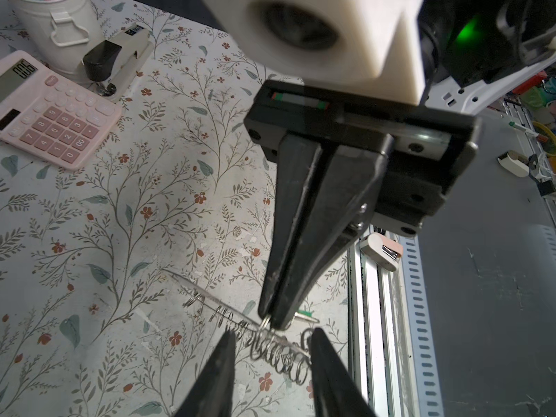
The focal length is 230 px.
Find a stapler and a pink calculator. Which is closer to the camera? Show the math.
Stapler: pixel (117, 57), depth ≈ 36.1 cm
Pink calculator: pixel (20, 101), depth ≈ 32.0 cm
Comparison: 32.0 < 36.1
Answer: pink calculator
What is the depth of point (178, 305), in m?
0.302
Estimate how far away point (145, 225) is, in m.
0.327
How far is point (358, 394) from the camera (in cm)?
6.4
